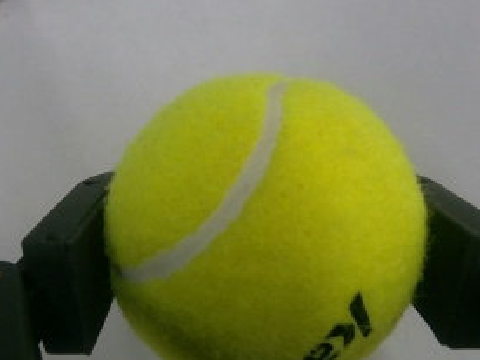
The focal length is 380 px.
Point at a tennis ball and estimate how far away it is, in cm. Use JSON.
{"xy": [265, 209], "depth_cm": 6.4}
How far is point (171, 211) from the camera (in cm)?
6.9
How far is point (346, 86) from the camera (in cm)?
14.8
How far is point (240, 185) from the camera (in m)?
0.065
